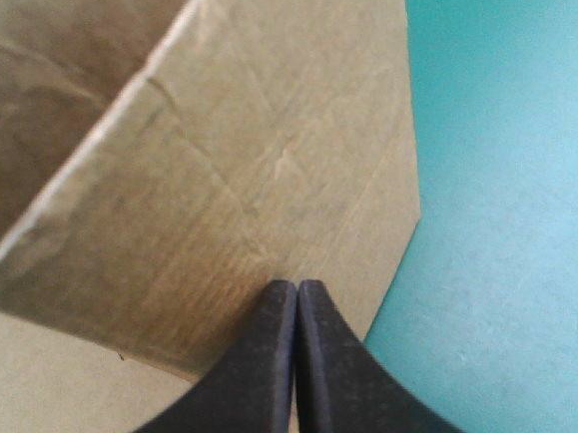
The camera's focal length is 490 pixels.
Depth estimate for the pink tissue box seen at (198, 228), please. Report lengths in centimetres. I don't see a pink tissue box.
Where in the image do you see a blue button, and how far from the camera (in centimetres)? I can't answer that: there isn't a blue button in the photo.
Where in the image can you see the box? (263, 161)
